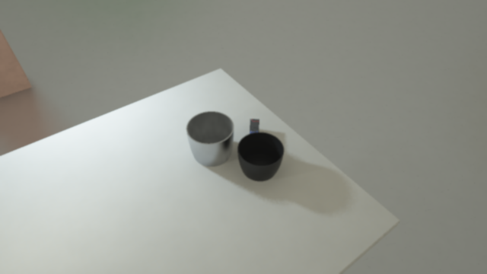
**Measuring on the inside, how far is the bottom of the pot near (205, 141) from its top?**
approximately 89 mm

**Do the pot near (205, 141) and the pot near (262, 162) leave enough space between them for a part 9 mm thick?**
yep

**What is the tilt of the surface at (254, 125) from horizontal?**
approximately 0°

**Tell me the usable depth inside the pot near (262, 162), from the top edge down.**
approximately 71 mm

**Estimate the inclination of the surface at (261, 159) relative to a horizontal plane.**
approximately 0°

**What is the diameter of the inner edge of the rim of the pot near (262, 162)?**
approximately 111 mm

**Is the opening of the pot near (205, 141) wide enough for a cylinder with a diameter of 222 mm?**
nope

